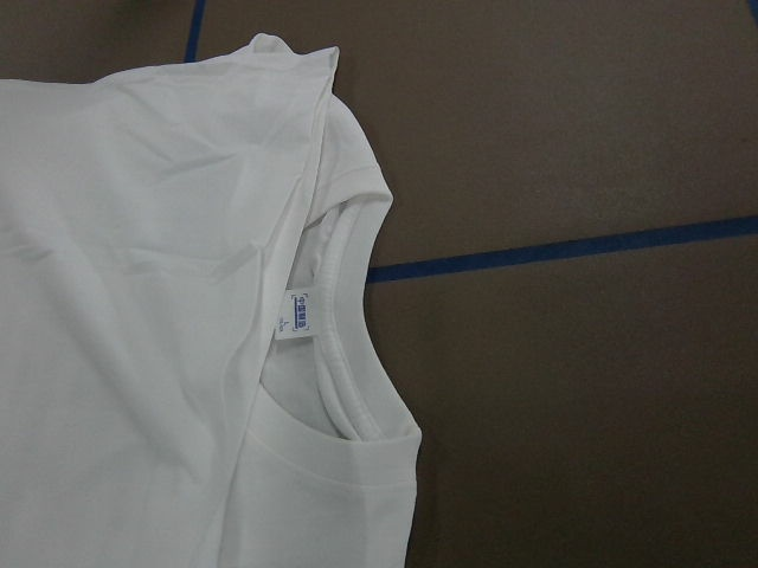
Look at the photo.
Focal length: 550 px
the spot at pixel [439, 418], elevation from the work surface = 0.000 metres.
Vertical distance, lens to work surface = 0.274 metres.
